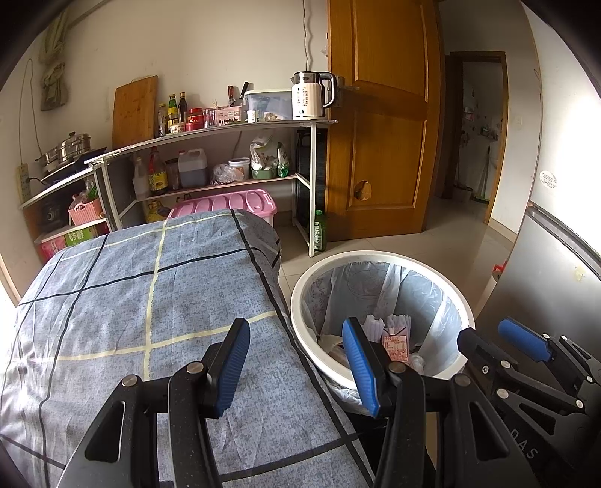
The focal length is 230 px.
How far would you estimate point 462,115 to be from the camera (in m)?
1.869

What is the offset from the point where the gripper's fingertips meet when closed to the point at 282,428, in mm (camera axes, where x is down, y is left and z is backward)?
(99, 12, -21)

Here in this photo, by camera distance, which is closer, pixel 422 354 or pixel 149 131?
pixel 422 354

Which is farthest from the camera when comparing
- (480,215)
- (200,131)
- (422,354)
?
(480,215)

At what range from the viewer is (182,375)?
0.227ft

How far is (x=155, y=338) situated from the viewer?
221mm

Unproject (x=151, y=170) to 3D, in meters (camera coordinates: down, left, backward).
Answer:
(-0.517, 0.819, -1.025)

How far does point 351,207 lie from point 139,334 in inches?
50.55

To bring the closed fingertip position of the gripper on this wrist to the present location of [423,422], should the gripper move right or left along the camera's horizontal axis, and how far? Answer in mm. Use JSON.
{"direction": "right", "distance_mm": 37}

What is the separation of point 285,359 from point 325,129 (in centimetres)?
122.0

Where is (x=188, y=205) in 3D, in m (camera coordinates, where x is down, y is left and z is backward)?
(-0.313, 0.596, -1.127)

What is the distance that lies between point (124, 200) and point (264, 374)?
125.9cm

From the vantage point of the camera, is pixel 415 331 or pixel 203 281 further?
pixel 415 331

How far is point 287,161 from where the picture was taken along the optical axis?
125.0 centimetres

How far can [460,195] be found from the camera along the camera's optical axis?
2.381 m

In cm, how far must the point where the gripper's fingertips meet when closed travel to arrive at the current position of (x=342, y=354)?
17.5

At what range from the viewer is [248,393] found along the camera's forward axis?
0.177 m

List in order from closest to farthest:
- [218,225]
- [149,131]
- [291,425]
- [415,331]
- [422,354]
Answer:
[291,425], [422,354], [415,331], [218,225], [149,131]

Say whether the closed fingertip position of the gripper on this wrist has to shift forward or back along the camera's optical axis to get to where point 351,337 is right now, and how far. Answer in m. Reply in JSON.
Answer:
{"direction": "back", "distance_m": 0.029}

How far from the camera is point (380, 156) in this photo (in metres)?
1.176

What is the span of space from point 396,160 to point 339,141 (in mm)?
392

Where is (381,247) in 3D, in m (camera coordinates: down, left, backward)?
(-0.092, -0.517, -1.370)

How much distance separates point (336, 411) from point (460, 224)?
87.95 inches

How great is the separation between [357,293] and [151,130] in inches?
54.35

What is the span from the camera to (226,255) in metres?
0.361

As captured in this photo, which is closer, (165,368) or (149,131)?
(165,368)

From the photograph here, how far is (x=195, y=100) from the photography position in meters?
1.014
